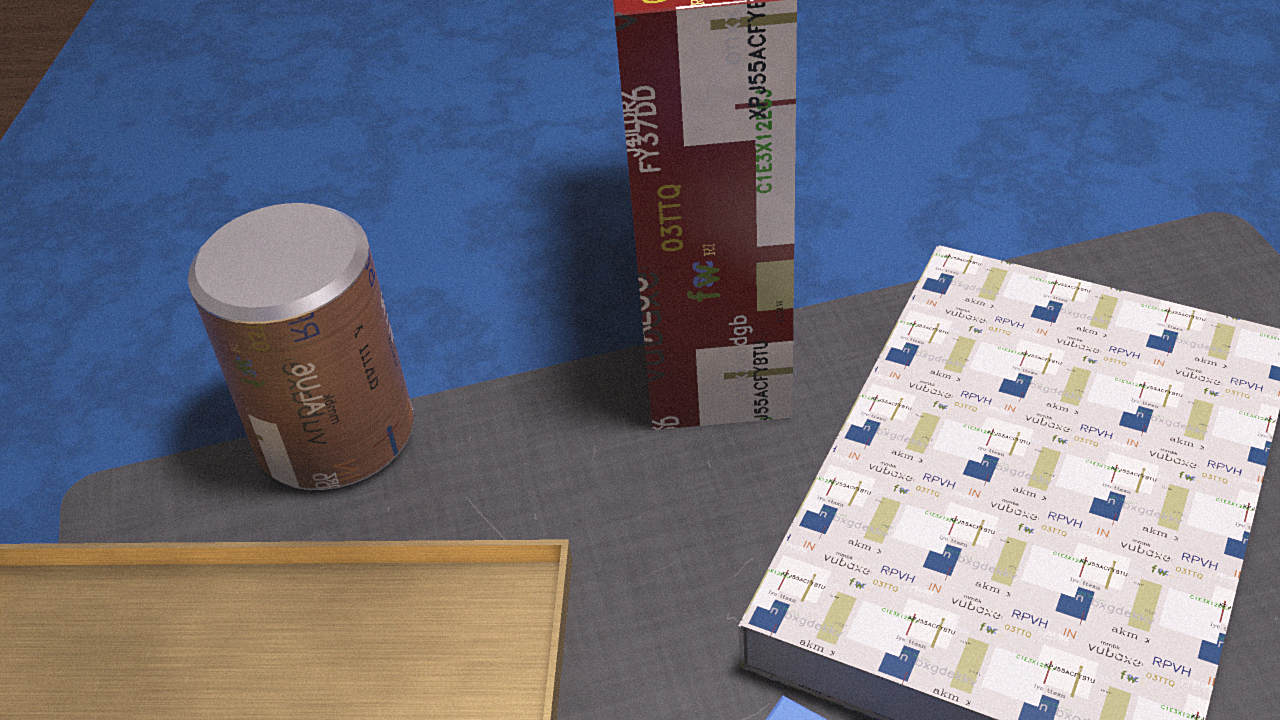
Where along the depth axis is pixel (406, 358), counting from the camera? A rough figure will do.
Its depth is about 68 cm.
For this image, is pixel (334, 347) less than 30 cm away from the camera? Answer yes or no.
No.
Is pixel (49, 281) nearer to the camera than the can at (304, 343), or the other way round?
The can at (304, 343) is closer to the camera.
